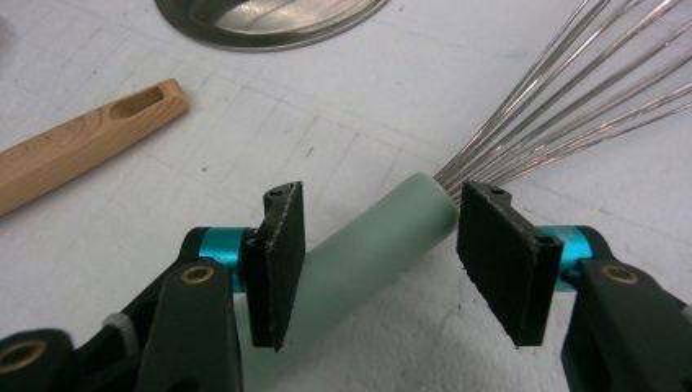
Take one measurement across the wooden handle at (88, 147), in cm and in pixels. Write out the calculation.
Actual span ≈ 1.9 cm
Edges: (74, 120), (97, 163)
Apparent span = sqrt((97 - 74)^2 + (163 - 120)^2) = 49 px
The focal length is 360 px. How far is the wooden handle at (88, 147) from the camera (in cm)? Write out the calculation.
Depth = focal length * actual span / apparent span = 360 * 1.9 / 49 = 14.0 cm
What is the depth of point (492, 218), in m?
0.08
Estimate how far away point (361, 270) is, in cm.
9.9
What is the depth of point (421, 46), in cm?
15.5
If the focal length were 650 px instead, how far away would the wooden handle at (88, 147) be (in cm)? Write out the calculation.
Depth = focal length * actual span / apparent span = 650 * 1.9 / 49 = 25.2 cm
